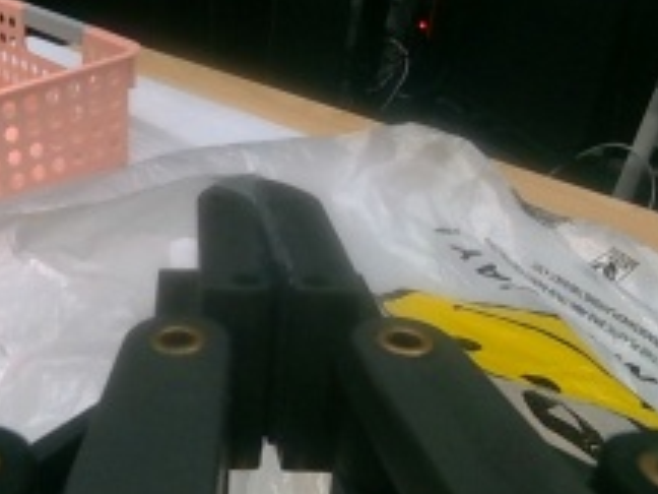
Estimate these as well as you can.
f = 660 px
Compute the depth of the surface at (272, 126) in camera coordinates. Approximately 52.4cm.
What's the z-distance of the surface at (431, 93) from the camera? Approximately 204.8cm.
What margin of depth does the surface at (257, 16) have over the surface at (297, 269)? Approximately 164.4cm.
What's the depth of the surface at (516, 300) in this frame? Approximately 32.6cm.
what is distance of the surface at (400, 44) to the camera Approximately 198.6cm.
What's the depth of the surface at (351, 303) in this frame? Approximately 8.1cm.
